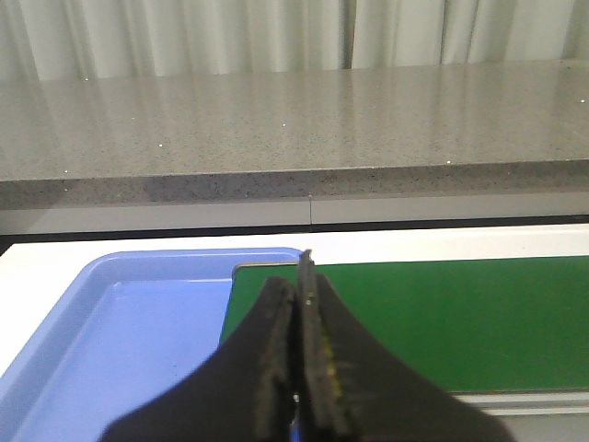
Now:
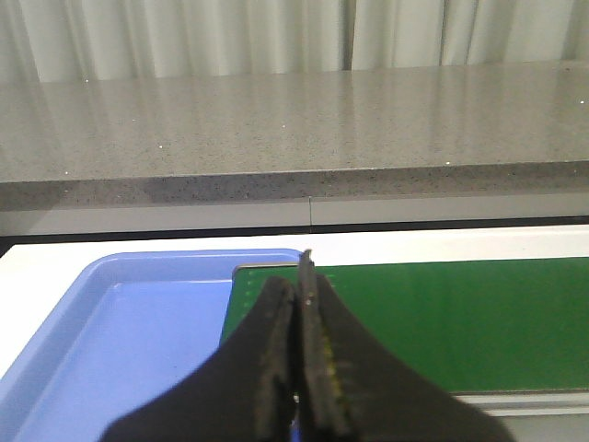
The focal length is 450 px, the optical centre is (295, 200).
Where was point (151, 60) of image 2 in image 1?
[151, 58]
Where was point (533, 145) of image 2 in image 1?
[533, 144]
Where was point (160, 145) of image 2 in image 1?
[160, 144]
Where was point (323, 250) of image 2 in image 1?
[323, 249]
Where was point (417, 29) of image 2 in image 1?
[417, 27]
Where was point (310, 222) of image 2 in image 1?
[310, 221]
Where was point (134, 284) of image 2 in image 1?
[134, 283]
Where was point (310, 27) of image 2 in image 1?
[310, 25]
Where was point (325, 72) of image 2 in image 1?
[325, 70]
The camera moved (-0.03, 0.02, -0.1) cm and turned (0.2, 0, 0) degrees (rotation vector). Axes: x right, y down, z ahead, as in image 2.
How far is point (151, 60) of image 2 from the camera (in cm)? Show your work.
Same point in image 1: (151, 58)
Lens distortion: small
With the camera's turn undone = (151, 58) rotated by (-0.2, 0, 0) degrees = (151, 60)
Parallax in x = 151 - 151 = 0 px, too small to triangulate
Estimated depth: about 117.9 cm
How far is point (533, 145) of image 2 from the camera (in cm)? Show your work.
Same point in image 1: (533, 144)
Lens distortion: small
With the camera's turn undone = (533, 144) rotated by (-0.2, 0, 0) degrees = (533, 146)
Parallax in y = 146 - 145 = 1 px, too small to triangulate
Estimated depth: about 60.6 cm
